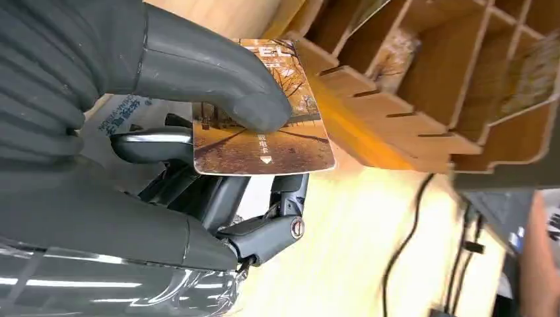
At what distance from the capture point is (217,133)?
0.115m

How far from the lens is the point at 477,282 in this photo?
429 millimetres

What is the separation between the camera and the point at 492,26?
0.696ft

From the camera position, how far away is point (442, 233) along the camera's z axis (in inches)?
14.80

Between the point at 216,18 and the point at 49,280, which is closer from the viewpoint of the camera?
the point at 49,280

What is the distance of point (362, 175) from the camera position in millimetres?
289

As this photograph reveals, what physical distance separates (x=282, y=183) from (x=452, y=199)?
351 millimetres

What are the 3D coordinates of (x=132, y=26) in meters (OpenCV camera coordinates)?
(-0.037, -0.033, 0.070)

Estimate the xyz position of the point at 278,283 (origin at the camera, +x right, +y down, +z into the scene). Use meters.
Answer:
(-0.002, 0.101, 0.234)

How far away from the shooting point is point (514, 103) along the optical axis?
16.5cm

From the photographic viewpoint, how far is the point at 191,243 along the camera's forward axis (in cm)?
8.7

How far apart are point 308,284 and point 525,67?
0.733 feet

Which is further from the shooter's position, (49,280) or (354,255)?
(354,255)

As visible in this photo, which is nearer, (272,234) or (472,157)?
(272,234)

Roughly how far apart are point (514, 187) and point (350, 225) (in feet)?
0.629

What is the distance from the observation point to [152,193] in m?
0.130

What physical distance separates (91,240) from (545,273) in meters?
0.856
